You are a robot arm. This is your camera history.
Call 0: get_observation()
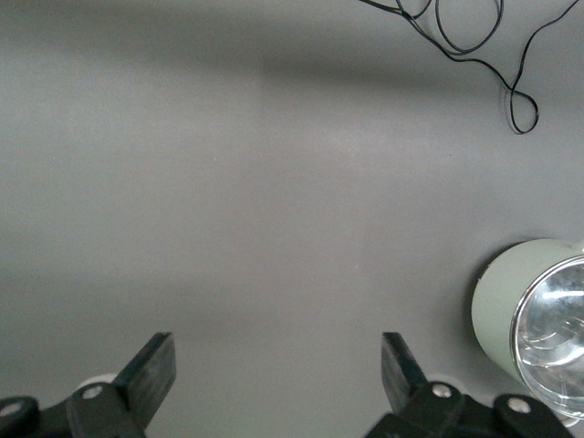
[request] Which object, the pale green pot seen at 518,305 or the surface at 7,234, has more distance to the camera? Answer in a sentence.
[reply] The surface at 7,234 sits farther back.
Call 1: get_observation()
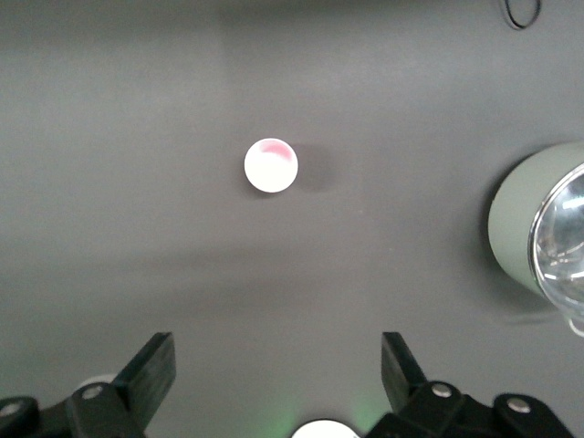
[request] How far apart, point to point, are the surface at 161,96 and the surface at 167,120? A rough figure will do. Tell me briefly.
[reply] 4 centimetres
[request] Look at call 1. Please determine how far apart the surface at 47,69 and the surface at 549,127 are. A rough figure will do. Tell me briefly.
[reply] approx 81 centimetres
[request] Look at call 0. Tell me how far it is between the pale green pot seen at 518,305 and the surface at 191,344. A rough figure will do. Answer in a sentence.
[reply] It comes to 54 centimetres.
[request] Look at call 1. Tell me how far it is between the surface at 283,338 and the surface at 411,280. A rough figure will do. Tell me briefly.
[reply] Approximately 26 centimetres.
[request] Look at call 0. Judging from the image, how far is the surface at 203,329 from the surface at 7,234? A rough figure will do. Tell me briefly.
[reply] Looks like 38 centimetres.
